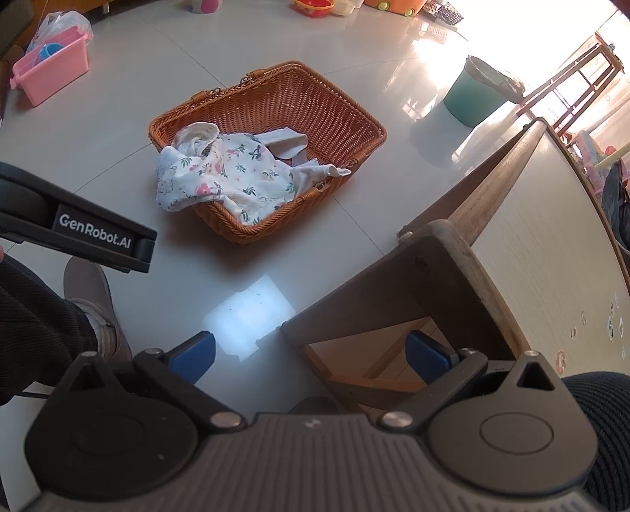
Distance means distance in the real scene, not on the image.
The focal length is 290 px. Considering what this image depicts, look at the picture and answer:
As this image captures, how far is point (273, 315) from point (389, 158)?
21.99 inches

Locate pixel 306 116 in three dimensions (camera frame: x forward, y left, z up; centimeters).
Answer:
(65.6, 1.2, 35.8)

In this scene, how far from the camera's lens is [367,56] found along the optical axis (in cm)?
100.4

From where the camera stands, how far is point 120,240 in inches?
3.57

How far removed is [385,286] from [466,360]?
11.7 centimetres

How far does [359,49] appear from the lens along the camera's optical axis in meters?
1.011

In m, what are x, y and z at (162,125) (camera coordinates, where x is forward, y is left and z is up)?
(0.425, 0.263, 0.241)

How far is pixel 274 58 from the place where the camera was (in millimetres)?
838

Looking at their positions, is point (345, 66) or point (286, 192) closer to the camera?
point (286, 192)

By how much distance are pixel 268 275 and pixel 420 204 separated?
1.544ft

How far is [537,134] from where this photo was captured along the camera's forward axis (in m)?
0.271

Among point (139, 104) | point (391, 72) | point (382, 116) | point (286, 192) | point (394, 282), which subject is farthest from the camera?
point (391, 72)

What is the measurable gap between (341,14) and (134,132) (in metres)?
1.203

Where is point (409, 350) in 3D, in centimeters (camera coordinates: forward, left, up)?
(12.4, -4.4, -4.0)

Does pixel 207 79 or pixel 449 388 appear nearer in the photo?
pixel 449 388

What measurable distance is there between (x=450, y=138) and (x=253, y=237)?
2.952 ft

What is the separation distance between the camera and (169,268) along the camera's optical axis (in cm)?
52.5

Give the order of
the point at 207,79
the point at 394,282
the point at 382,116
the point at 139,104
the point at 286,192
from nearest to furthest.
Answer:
1. the point at 394,282
2. the point at 286,192
3. the point at 139,104
4. the point at 207,79
5. the point at 382,116

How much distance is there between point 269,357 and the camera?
1.732 ft

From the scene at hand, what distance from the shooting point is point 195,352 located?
108mm

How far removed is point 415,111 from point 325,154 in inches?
20.38

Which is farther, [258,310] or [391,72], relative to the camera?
[391,72]

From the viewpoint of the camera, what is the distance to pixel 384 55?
1.049m
